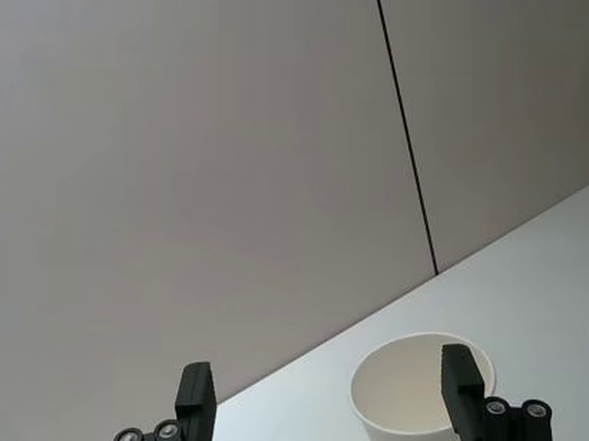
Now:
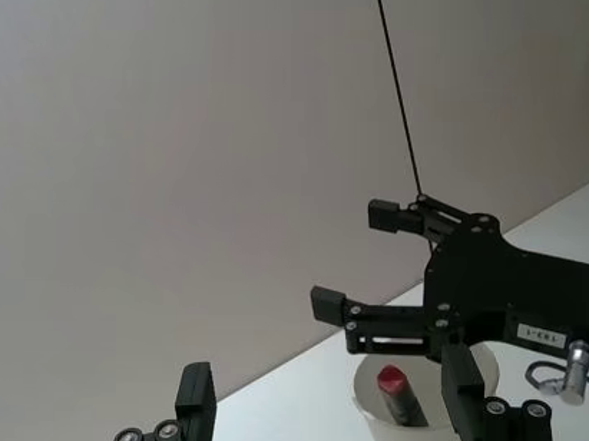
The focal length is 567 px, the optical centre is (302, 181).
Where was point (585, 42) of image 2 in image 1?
[585, 44]
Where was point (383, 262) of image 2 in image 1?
[383, 264]
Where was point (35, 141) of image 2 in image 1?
[35, 143]
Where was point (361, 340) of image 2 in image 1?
moved
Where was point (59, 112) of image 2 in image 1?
[59, 115]
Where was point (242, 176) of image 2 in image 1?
[242, 179]
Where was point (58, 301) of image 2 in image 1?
[58, 303]
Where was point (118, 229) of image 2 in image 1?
[118, 231]
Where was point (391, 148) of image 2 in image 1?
[391, 150]
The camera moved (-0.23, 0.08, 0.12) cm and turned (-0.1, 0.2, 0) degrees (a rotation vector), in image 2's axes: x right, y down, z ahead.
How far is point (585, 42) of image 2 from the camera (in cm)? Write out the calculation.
Same point in image 1: (585, 44)
Lens distortion: small
Without the rotation = (585, 44) rotated by (0.1, -0.2, 0) degrees = (583, 43)
Disparity in x = 583 - 585 = -2 px, too small to triangulate
Depth ~ 71.9 cm
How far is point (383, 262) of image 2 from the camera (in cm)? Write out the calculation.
Same point in image 1: (383, 264)
Lens distortion: small
Without the rotation = (383, 264) rotated by (0.1, -0.2, 0) degrees = (381, 263)
Disparity in x = 381 - 383 = -2 px, too small to triangulate
Depth ~ 63.1 cm
